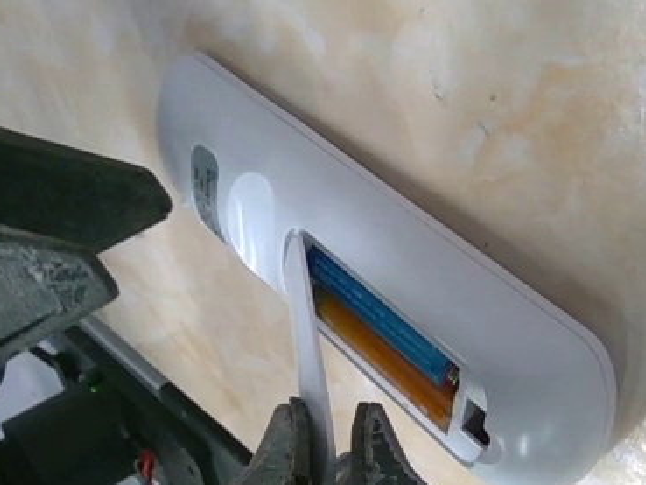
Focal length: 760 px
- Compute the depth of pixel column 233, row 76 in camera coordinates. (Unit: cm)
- 19.4 centimetres
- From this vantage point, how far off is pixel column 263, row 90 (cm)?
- 19.2 centimetres
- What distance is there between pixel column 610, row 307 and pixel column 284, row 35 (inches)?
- 3.7 inches
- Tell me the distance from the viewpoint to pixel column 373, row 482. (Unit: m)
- 0.099 metres
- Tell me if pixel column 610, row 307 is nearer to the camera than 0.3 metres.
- yes
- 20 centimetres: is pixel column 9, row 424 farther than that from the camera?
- yes
